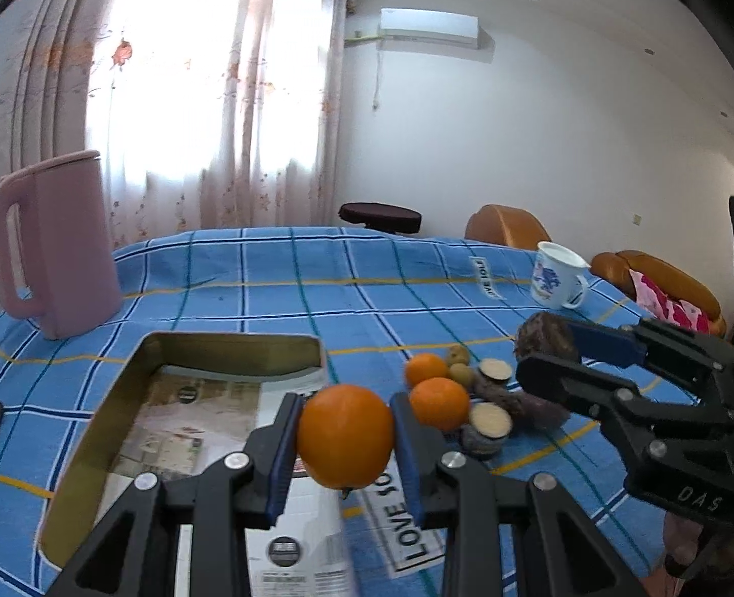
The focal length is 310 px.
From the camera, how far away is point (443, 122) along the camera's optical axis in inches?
86.01

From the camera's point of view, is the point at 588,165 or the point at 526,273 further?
the point at 588,165

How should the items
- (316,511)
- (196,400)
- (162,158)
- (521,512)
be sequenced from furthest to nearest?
(162,158) → (196,400) → (316,511) → (521,512)

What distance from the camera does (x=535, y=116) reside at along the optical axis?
1.962m

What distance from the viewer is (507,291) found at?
50.6 centimetres

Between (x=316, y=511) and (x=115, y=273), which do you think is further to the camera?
(x=115, y=273)

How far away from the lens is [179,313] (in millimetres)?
315

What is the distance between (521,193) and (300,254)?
2.420 meters

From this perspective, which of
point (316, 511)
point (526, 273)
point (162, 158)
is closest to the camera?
point (316, 511)

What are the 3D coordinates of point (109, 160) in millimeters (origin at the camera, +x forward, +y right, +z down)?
(654, -799, -468)

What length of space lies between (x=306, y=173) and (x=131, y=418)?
212.7 cm

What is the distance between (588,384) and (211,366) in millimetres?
254

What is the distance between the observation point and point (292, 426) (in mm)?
93

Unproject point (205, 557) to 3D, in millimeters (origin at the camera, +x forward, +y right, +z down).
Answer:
(38, -31, 50)

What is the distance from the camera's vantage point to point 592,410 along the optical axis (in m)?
0.087

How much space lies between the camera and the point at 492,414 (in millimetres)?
198

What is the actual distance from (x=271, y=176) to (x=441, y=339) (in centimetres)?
165.1

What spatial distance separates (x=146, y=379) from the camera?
0.195 metres

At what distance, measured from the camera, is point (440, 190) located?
94.84 inches

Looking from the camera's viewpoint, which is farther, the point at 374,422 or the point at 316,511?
the point at 316,511

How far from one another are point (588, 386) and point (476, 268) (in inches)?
17.00

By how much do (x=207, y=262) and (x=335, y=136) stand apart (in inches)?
86.87

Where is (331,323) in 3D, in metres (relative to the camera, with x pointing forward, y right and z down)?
(0.339, -0.039, 0.028)
